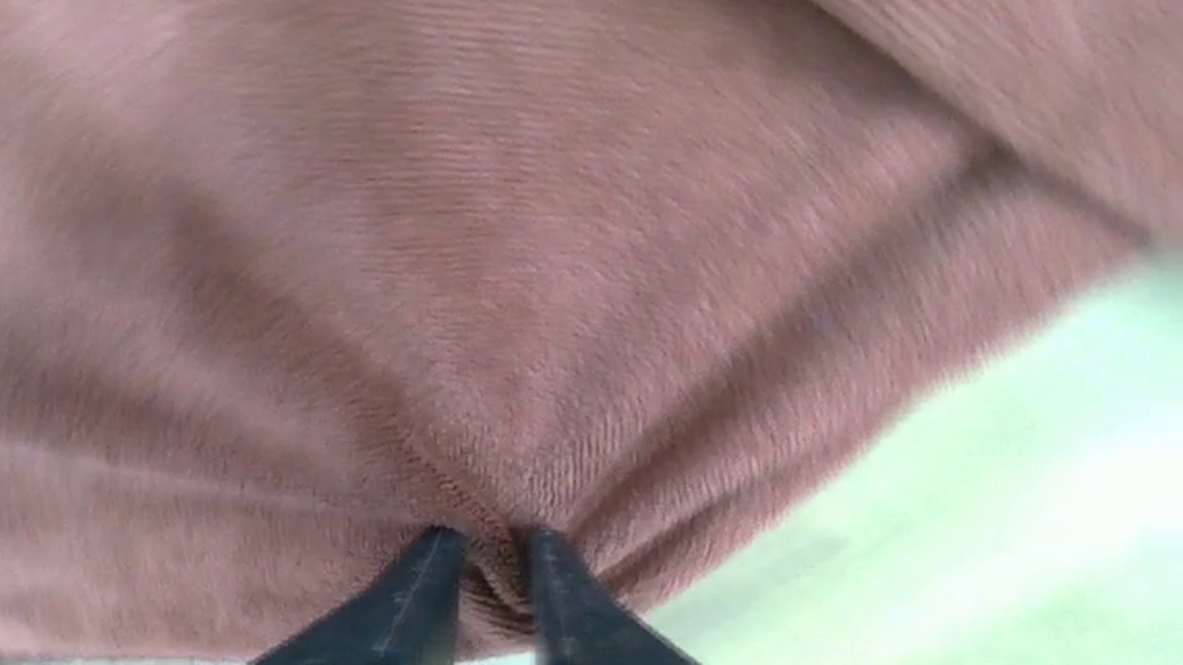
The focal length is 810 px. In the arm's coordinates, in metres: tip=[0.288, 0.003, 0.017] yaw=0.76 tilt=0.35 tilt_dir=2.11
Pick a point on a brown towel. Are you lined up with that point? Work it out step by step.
Brown towel: at (477, 257)
Spot straight below the gripper: (493, 526)
Gap right in the image ≈ -0.001 m
Gap up in the image ≈ 0.050 m
Image right, in the arm's axes = (cos(yaw), sin(yaw)) = (cos(0.76), sin(0.76)) = (0.725, 0.689)
Image up, in the arm's axes = (-sin(yaw), cos(yaw)) = (-0.689, 0.725)
Move = gap right × image right + gap up × image up = -0.001 × (0.725, 0.689) + 0.050 × (-0.689, 0.725) = (-0.035, 0.036) m
Goal = tip + move = (0.288, 0.003) + (-0.035, 0.036) = (0.253, 0.039) m
Distance to move = √((-0.035)² + 0.036²) = 0.050 m
Lined up (within 0.02 m)? 0.050 ≥ 0.02, so no
